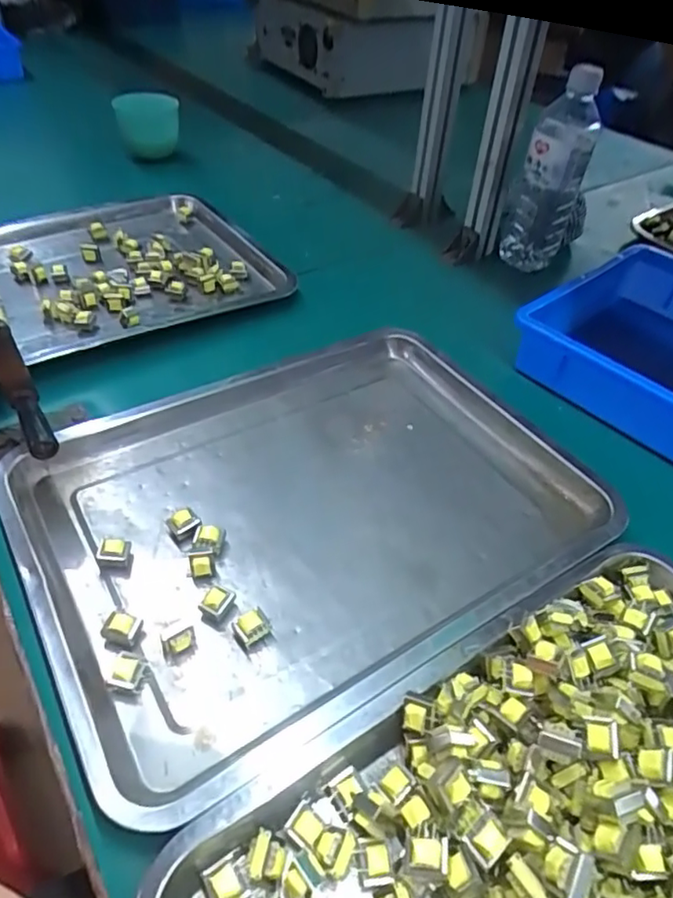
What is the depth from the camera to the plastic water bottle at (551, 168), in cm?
67.1
